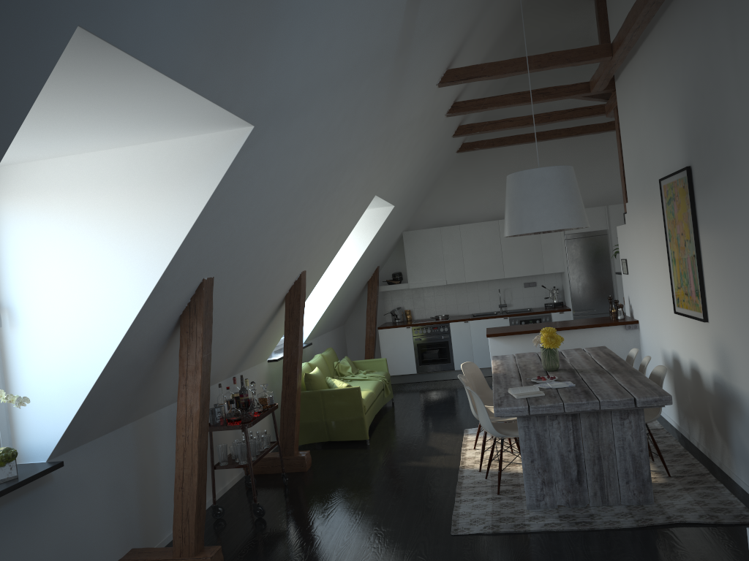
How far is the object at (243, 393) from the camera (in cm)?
549.6
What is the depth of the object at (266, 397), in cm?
562.4
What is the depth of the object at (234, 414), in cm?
505.5
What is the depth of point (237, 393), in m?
5.56
